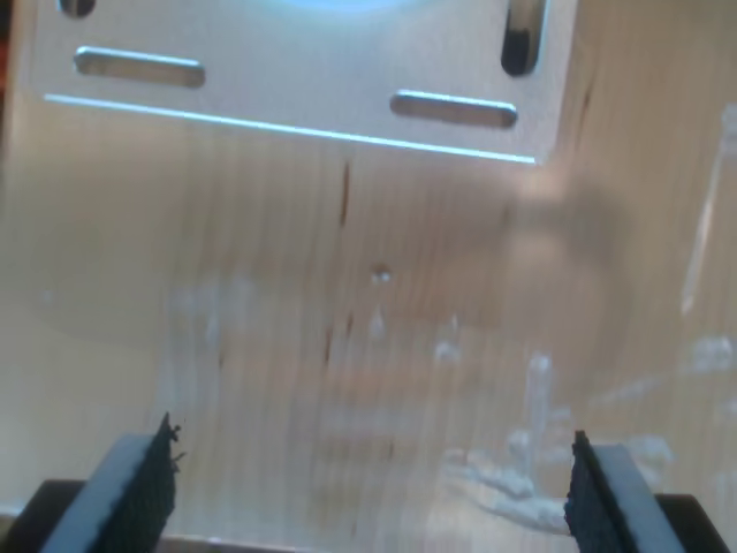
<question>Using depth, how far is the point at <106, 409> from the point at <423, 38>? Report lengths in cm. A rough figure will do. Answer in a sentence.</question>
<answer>A string stretched from the point at <106, 409> to the point at <423, 38> would measure 13 cm.</answer>
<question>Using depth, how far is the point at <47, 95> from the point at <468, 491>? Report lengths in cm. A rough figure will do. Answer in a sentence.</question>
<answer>A string stretched from the point at <47, 95> to the point at <468, 491> would measure 15 cm.</answer>
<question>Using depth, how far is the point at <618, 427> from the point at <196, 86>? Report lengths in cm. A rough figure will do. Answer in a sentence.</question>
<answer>A string stretched from the point at <618, 427> to the point at <196, 86> would measure 14 cm.</answer>
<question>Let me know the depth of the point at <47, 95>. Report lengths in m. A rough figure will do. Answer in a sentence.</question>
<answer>Looking through the camera, the point at <47, 95> is about 0.17 m away.</answer>
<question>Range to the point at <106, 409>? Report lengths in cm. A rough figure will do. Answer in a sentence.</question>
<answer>Along the camera's viewing axis, the point at <106, 409> is 19 cm out.</answer>
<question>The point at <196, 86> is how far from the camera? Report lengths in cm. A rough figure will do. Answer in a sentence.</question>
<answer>From the lens, the point at <196, 86> is about 17 cm away.</answer>
